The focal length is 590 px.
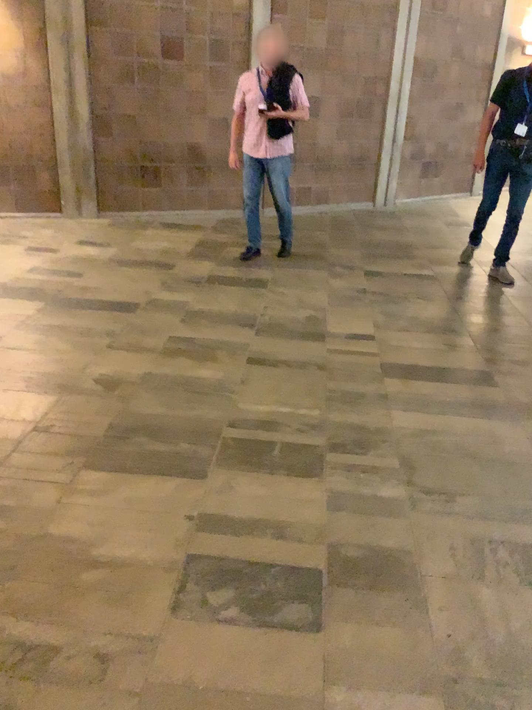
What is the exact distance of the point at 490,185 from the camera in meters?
4.86

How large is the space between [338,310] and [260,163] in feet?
5.42

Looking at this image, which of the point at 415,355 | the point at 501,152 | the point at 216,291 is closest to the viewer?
the point at 415,355

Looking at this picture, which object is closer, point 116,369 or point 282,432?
point 282,432

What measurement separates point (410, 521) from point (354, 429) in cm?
63

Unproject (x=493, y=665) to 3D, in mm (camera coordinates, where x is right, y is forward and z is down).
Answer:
(614, 1588, 856)

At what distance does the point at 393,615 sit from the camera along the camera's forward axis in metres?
1.73

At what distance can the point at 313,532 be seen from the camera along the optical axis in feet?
6.71

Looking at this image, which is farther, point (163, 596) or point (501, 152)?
point (501, 152)

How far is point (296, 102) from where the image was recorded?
187 inches

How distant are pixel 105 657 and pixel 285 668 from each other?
477 mm

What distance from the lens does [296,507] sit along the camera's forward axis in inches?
85.3

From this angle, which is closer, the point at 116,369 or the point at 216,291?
the point at 116,369

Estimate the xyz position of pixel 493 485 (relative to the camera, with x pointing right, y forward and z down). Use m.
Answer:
(0.90, 2.32, 0.54)

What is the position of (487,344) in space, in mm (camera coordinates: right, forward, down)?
(1388, 3678, -21)

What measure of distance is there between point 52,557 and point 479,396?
2153 mm

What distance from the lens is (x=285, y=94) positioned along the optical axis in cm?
471

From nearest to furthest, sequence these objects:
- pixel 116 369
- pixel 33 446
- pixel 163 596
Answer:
pixel 163 596 → pixel 33 446 → pixel 116 369

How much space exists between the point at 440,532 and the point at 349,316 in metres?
2.13

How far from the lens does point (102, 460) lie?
2375 millimetres

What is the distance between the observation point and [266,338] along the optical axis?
361 cm

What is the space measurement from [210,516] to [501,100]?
13.5 feet

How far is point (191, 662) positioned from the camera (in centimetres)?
156
